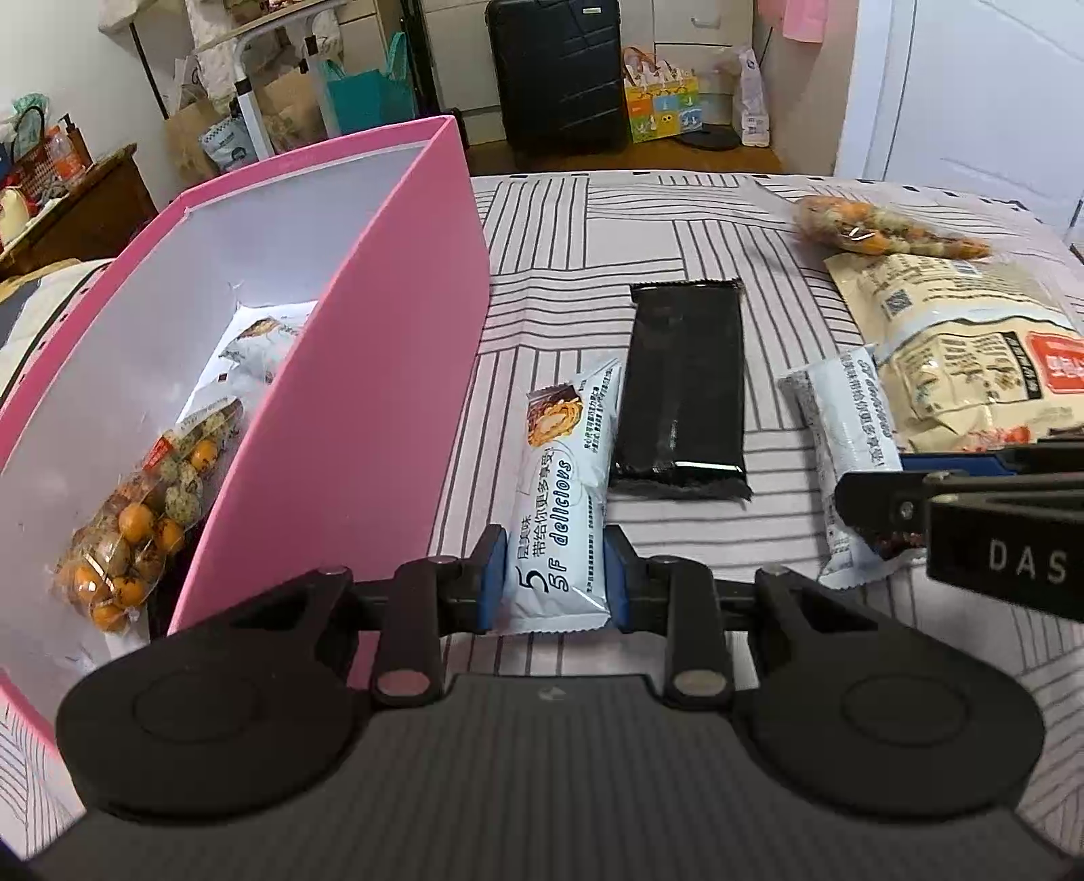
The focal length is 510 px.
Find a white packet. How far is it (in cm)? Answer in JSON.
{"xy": [555, 582], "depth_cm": 13.5}
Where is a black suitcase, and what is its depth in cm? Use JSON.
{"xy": [555, 50], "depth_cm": 111.1}
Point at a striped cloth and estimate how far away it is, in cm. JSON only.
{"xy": [570, 242], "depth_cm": 31.7}
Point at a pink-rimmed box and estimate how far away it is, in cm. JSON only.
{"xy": [325, 432], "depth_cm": 12.3}
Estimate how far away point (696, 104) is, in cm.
137.8
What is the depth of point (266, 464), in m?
0.100
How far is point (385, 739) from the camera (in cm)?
4.8
